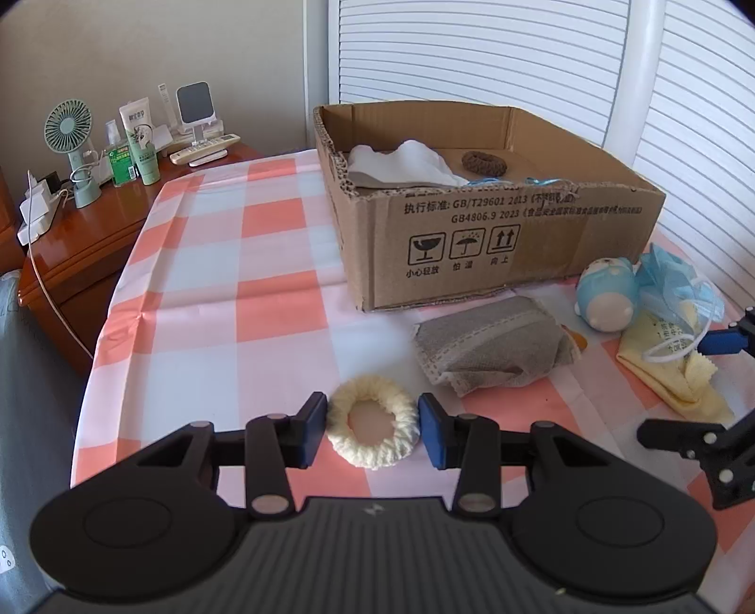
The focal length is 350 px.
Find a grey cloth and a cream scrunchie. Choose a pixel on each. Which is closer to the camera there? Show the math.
Grey cloth: pixel (496, 350), depth ≈ 16.7 cm
Cream scrunchie: pixel (373, 428), depth ≈ 14.2 cm
Compare the depths: 14.2 < 16.7
Closer: cream scrunchie
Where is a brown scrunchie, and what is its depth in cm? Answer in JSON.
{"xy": [484, 163], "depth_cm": 32.1}
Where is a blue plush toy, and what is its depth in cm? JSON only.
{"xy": [609, 298], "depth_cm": 18.0}
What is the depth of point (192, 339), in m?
0.192
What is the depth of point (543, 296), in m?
0.224
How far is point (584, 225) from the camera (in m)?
0.196
